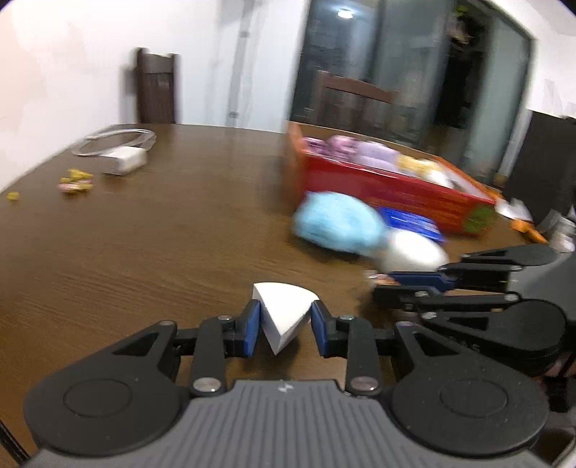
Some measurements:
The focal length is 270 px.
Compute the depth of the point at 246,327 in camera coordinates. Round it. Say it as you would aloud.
Four inches.
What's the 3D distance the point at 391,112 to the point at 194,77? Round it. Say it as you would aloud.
Forty-three inches.
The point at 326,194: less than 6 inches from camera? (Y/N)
N.
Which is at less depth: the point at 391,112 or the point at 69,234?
The point at 69,234.
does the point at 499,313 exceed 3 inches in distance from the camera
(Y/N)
Y.
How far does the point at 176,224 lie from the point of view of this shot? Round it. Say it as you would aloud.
Ten inches.
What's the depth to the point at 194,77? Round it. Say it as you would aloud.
Fifty inches.
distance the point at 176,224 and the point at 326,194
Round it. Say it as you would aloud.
Six inches.
